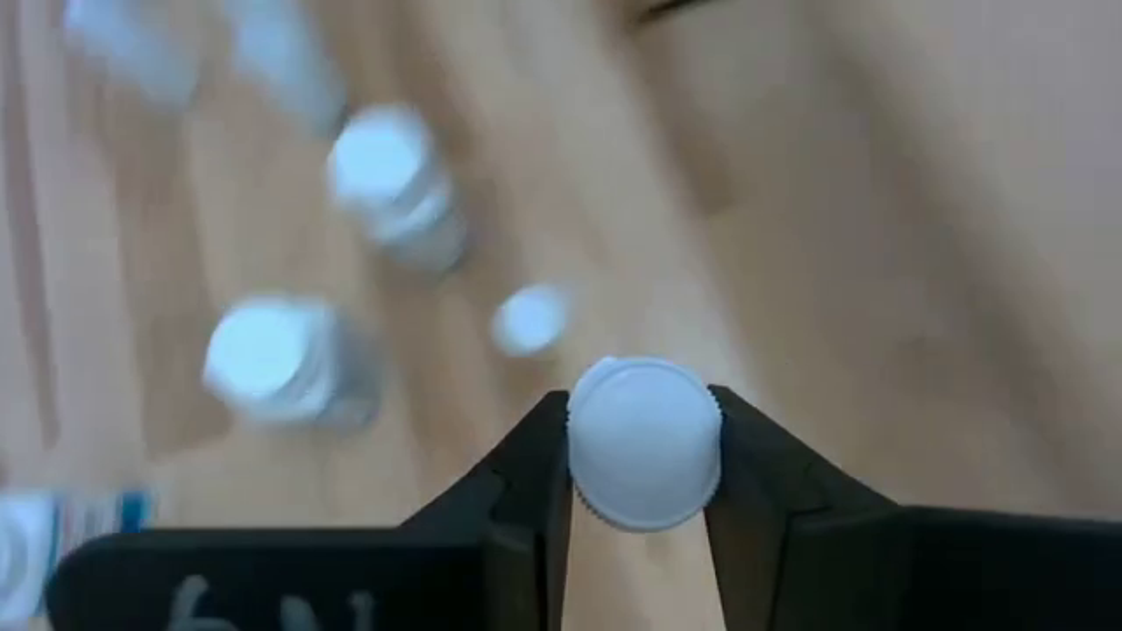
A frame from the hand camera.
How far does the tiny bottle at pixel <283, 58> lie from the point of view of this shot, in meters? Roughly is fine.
0.31 meters
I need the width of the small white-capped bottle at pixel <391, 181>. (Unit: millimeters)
47 millimeters
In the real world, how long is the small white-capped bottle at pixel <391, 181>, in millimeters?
84 millimeters
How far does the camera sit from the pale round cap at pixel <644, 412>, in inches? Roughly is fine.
4 inches
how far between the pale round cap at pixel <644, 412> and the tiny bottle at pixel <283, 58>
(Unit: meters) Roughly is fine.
0.31 meters
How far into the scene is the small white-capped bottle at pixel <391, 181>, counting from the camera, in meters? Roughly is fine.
0.24 meters
